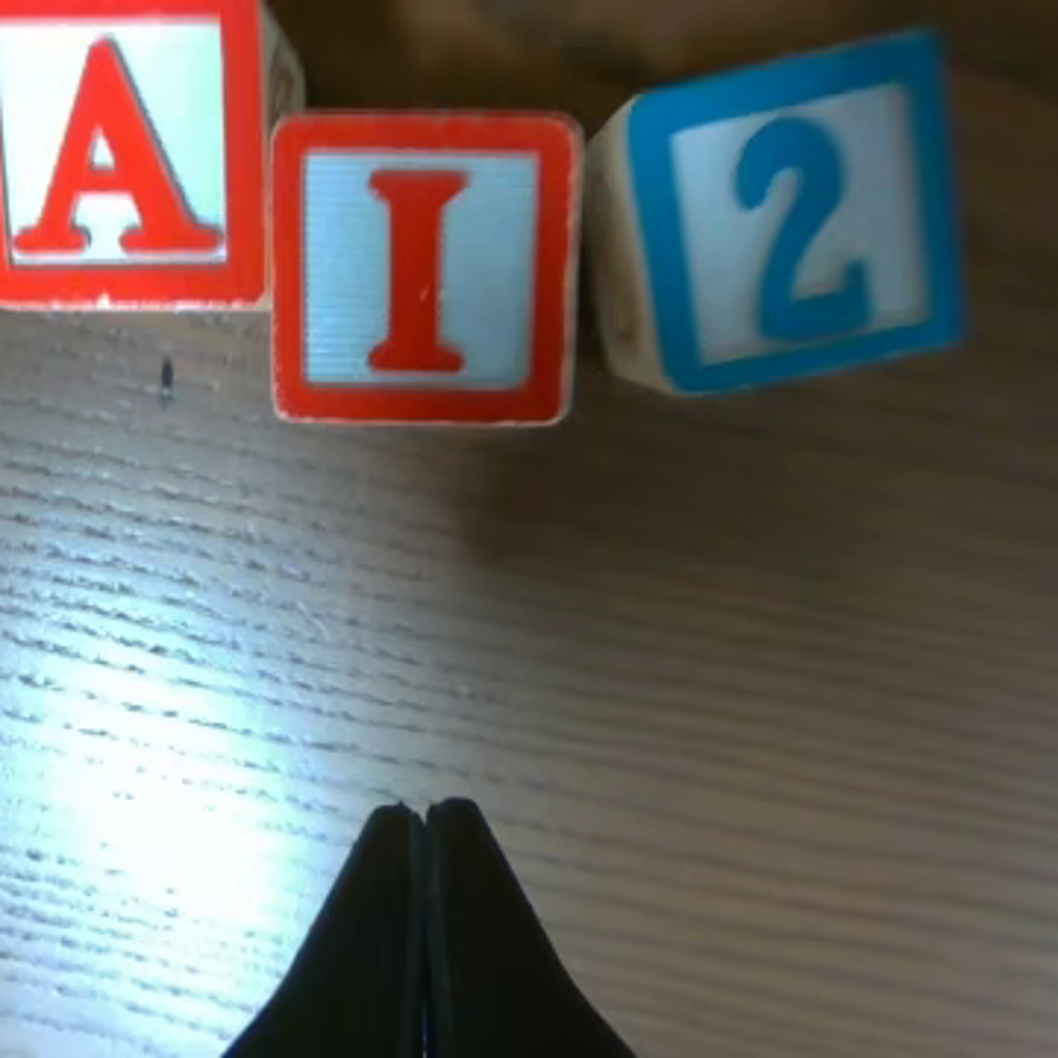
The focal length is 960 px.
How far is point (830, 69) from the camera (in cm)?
8.8
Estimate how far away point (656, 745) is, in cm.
13.6
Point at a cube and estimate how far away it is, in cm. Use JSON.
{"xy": [130, 92], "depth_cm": 9.0}
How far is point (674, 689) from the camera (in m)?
0.134
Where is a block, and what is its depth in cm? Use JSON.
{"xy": [777, 245], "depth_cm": 9.2}
